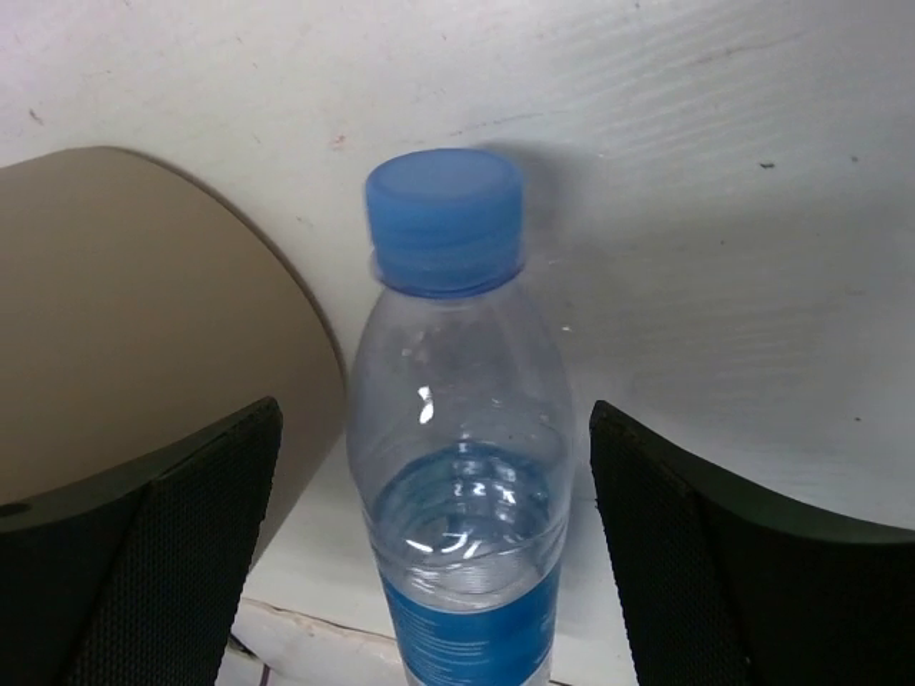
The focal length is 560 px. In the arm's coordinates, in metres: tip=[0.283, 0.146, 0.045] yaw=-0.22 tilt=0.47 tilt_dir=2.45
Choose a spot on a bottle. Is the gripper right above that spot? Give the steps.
Bottle: pixel (462, 468)
Going straight down, the gripper lands at: (464, 369)
Gap right in the picture ≈ 0.007 m
Gap up in the picture ≈ -0.025 m
Picture right, in the arm's axes = (cos(yaw), sin(yaw)) = (cos(-0.22), sin(-0.22)) = (0.976, -0.218)
Picture up, in the arm's axes = (-sin(yaw), cos(yaw)) = (0.218, 0.976)
Move = gap right × picture right + gap up × picture up = 0.007 × (0.976, -0.218) + (-0.025) × (0.218, 0.976) = (0.001, -0.026) m
Target = tip + move = (0.283, 0.146) + (0.001, -0.026) = (0.284, 0.120) m
Distance to move = √(0.001² + (-0.026)²) = 0.026 m
Lined up (within 0.02 m)? 0.026 ≥ 0.02, so no
